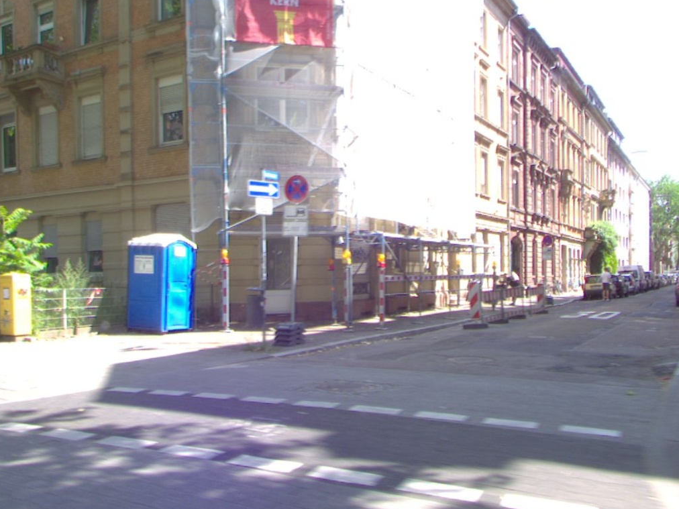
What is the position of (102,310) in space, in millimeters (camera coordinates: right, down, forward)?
(-5563, 1259, 15170)

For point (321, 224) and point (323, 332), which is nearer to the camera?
point (323, 332)

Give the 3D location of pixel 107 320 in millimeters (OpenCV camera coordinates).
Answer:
(-5522, 1521, 15318)

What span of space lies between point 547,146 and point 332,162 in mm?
28763

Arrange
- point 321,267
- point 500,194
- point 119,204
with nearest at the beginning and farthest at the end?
point 321,267 → point 119,204 → point 500,194

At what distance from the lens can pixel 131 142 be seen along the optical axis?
798 inches

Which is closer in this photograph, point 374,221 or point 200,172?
point 200,172

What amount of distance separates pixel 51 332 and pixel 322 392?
8.30 metres

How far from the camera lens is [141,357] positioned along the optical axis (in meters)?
11.4

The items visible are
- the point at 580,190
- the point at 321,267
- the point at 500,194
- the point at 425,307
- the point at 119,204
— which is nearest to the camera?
the point at 321,267

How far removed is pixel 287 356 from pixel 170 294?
4.14 meters

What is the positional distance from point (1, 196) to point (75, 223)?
13.9 feet

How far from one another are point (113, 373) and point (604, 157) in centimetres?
6737

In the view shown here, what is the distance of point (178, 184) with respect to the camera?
763 inches

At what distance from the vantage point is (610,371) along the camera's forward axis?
10832mm

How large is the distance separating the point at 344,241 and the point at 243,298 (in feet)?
11.0

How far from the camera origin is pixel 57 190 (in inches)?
878

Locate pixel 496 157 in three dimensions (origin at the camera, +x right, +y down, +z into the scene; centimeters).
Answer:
(809, -482, 3489)

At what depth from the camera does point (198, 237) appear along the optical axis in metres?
19.0

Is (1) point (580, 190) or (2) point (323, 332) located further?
(1) point (580, 190)

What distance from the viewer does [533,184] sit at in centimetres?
4135

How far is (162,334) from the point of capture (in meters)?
15.0

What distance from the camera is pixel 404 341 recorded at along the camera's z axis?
1607 centimetres
